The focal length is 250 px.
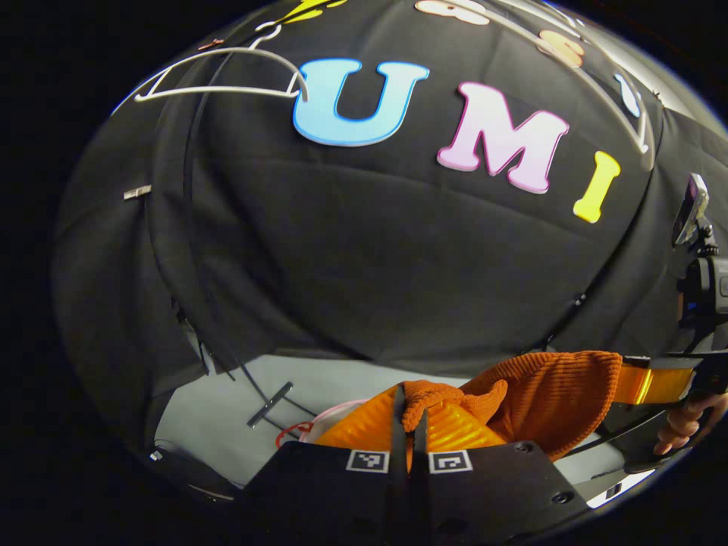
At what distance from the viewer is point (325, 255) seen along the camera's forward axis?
0.679m

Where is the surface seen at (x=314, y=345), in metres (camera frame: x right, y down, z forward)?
(-0.214, 0.332, 0.945)

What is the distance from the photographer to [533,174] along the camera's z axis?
1.553ft

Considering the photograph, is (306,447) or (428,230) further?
(428,230)

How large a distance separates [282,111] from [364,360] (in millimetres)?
1066

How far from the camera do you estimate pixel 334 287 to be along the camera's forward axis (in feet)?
2.450

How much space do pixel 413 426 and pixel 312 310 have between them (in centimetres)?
76.0

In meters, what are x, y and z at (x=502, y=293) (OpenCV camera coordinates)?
(0.452, 0.075, 0.701)

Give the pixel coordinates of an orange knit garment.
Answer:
[563,380]

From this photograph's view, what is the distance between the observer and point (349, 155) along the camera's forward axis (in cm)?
52.2

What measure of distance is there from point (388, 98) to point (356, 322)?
0.778m

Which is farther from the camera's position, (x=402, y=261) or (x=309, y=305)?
(x=309, y=305)

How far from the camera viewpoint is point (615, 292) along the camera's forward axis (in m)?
0.574

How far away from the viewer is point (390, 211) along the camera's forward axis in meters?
0.591

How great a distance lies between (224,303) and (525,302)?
3.715ft

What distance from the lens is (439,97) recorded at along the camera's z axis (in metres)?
0.411

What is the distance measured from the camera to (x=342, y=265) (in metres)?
0.696

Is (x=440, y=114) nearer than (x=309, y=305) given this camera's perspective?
Yes
